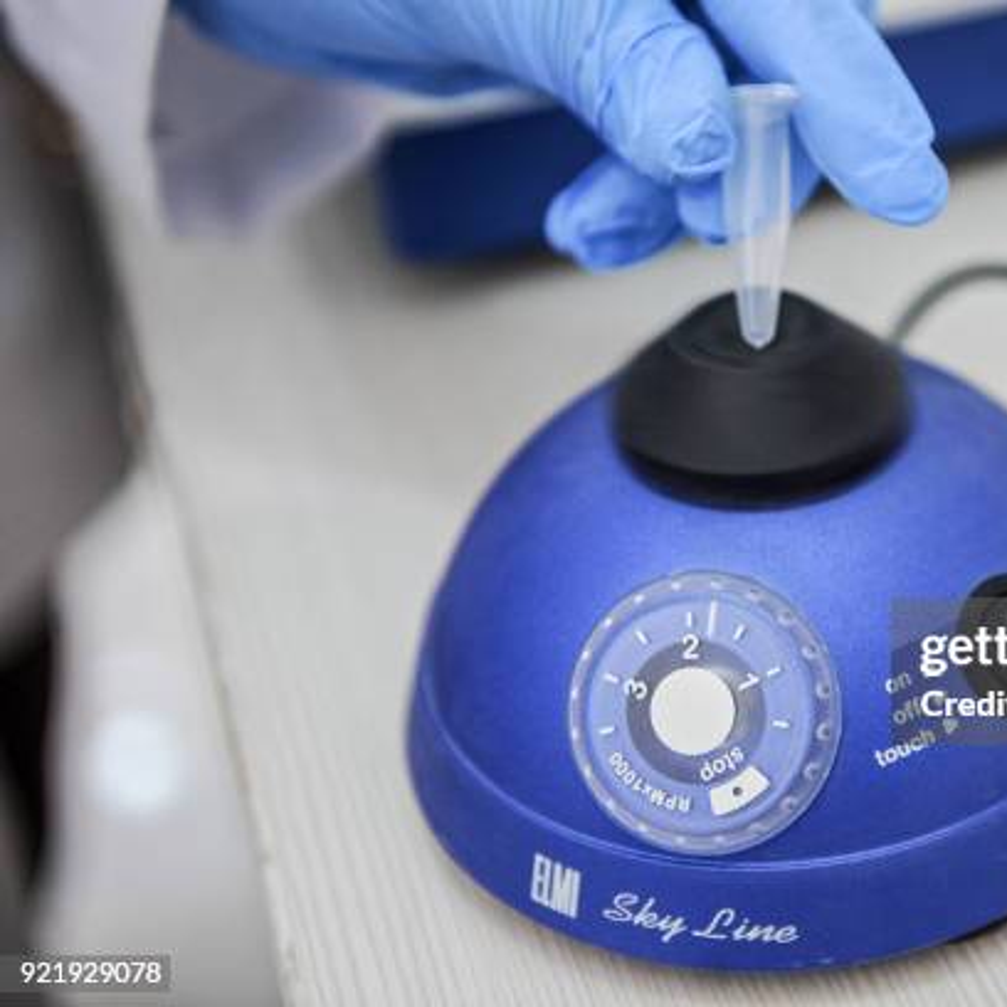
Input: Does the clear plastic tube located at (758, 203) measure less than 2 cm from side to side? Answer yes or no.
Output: Yes
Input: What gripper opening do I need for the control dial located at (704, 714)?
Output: 3.9 cm
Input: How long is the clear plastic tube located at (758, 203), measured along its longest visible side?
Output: 3.9 cm
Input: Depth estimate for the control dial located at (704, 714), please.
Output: 34.4 cm
